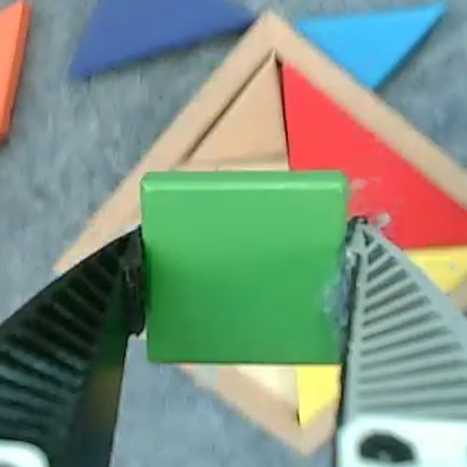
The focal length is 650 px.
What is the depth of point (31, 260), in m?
0.24
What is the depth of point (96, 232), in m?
0.23
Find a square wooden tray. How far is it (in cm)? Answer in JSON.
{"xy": [166, 146], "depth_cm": 21.8}
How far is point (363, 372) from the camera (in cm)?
8.7
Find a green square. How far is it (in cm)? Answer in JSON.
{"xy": [242, 268], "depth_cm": 12.3}
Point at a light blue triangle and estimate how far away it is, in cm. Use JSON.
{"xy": [378, 38], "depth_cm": 20.3}
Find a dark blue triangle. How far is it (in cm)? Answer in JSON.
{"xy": [151, 18], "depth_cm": 20.7}
